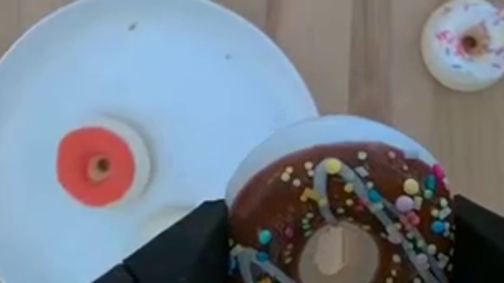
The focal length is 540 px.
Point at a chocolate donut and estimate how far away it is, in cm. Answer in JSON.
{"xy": [363, 186], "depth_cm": 9.0}
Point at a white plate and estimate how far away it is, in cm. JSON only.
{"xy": [143, 55], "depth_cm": 29.6}
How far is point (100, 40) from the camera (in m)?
0.294
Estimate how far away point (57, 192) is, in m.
0.295
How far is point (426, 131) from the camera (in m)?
0.298
